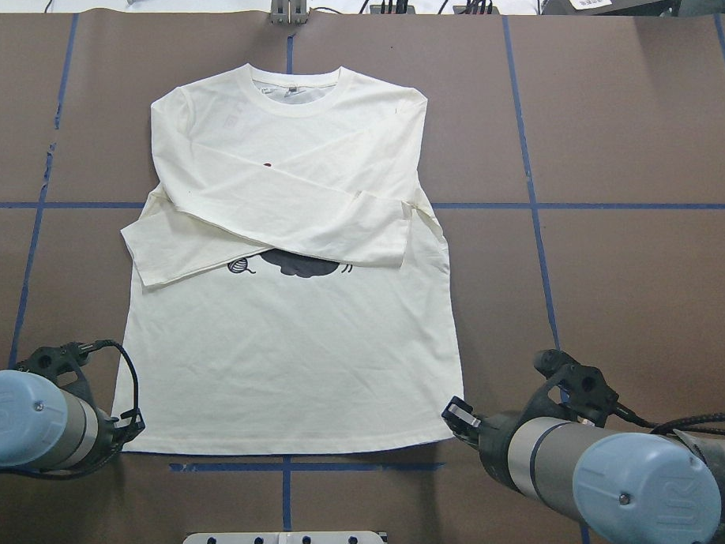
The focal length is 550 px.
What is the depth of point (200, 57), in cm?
100.5
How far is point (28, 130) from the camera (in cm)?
94.1
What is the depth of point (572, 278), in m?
0.86
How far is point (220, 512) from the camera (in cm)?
73.5
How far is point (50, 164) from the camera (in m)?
0.93
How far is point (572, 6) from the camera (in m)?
1.09
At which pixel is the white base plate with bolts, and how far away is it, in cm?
(328, 543), 71.0 cm
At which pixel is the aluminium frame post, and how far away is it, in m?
(288, 5), 0.990 m
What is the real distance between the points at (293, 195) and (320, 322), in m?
0.22
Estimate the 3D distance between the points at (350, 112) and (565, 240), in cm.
41.6
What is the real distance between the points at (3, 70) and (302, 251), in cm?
63.6
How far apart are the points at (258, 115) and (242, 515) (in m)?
0.63
